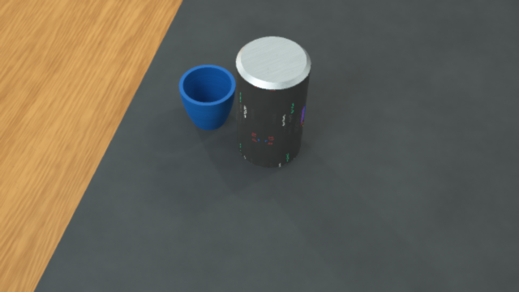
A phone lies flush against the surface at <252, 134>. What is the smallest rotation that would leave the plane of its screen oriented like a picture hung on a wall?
About 0°
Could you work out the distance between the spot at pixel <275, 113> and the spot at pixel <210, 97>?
About 5.2 inches
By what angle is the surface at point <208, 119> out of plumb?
About 12°
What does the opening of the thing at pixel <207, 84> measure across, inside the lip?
About 1.9 inches
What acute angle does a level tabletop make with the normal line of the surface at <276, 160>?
About 0°
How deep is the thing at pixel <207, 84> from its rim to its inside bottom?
About 1.7 inches
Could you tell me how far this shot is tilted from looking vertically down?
About 38°
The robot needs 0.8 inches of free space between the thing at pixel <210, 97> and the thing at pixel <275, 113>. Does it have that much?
No
